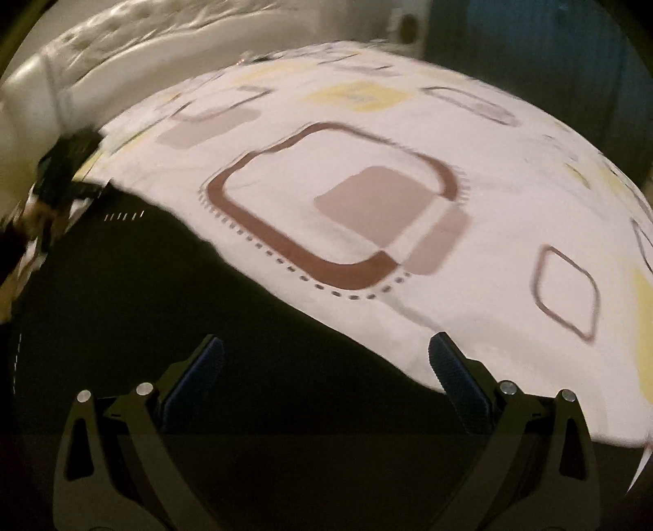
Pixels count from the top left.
patterned bedsheet position in the image:
(367, 172)
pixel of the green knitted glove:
No green knitted glove in view.
extra depth of the spot at pixel (437, 121) over the spot at pixel (299, 283):
17.6 cm.
